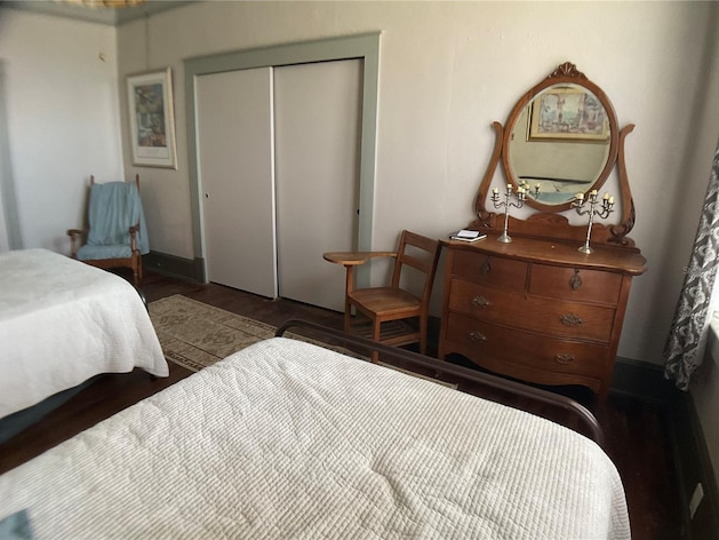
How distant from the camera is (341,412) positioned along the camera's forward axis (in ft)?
3.59

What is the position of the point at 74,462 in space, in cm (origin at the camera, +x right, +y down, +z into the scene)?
(-61, 41, 87)

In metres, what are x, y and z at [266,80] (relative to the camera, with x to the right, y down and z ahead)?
(-0.72, -1.47, 3.14)

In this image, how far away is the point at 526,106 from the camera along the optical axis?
2.29m

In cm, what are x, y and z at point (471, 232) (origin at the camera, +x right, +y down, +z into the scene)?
(66, -22, 239)

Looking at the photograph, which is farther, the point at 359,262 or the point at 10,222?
the point at 10,222

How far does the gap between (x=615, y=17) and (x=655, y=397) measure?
1989 millimetres

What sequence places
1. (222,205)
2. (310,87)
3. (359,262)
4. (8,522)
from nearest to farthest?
1. (8,522)
2. (359,262)
3. (310,87)
4. (222,205)

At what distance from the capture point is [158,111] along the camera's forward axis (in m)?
3.84

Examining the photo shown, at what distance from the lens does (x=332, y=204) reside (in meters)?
3.08

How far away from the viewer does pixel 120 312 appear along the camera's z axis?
1961 mm

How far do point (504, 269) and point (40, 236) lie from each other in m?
3.73

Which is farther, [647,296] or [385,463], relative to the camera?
[647,296]

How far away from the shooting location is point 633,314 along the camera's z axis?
2227 mm

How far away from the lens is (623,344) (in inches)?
89.4

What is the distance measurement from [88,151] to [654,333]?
474 centimetres

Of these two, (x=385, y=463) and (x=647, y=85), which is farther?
(x=647, y=85)

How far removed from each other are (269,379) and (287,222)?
2253 millimetres

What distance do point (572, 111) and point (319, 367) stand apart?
1.94m

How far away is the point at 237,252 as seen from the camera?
366 centimetres

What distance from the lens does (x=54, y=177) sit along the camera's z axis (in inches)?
142

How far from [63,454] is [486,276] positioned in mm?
1850

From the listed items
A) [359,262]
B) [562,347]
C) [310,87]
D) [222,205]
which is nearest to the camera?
[562,347]
